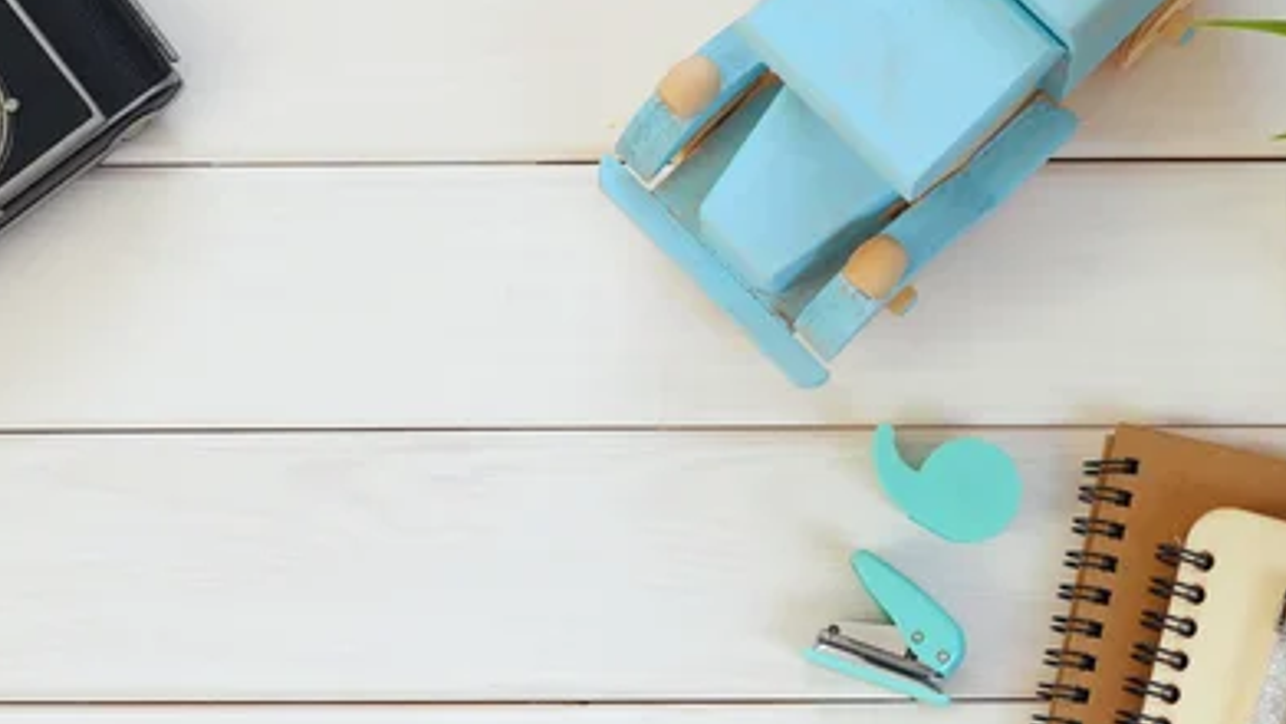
How far from the camera would you say the blue stapler at pixel (896, 640) is?

69.1 cm.

